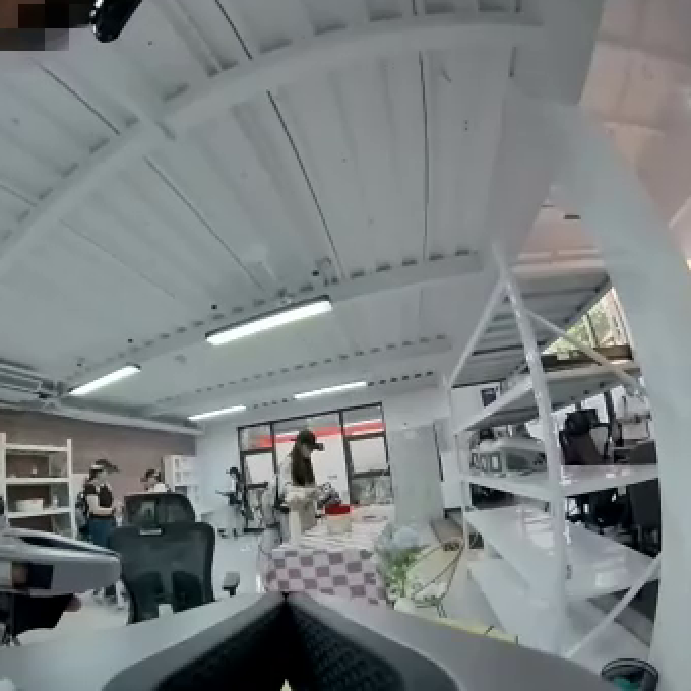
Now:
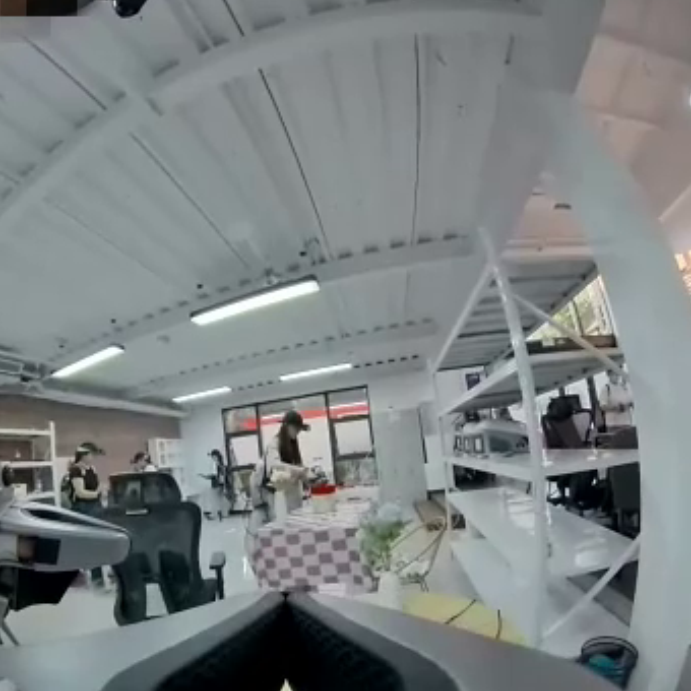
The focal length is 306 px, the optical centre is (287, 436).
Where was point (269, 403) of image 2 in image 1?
[284, 421]
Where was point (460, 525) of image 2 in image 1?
[477, 544]
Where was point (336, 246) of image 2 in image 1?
[348, 266]
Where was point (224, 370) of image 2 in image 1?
[239, 389]
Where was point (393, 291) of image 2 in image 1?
[406, 309]
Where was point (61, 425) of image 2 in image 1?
[78, 442]
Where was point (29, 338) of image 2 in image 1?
[47, 356]
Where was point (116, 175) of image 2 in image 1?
[132, 199]
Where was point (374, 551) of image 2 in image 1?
[390, 576]
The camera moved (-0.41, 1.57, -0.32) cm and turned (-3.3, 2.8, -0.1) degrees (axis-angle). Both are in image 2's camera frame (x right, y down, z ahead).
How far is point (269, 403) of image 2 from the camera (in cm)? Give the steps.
In image 1: (284, 421)
Lens distortion: small
Corrected for the turn = (284, 421) rotated by (3.3, -2.8, 0.1) degrees = (269, 403)
Disparity in x = 269 - 269 = 0 px, too small to triangulate
Estimated depth ≈ 491.2 cm
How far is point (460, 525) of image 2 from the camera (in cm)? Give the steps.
In image 1: (477, 544)
Lens distortion: too large to triangulate
Estimated depth ≈ 364.8 cm
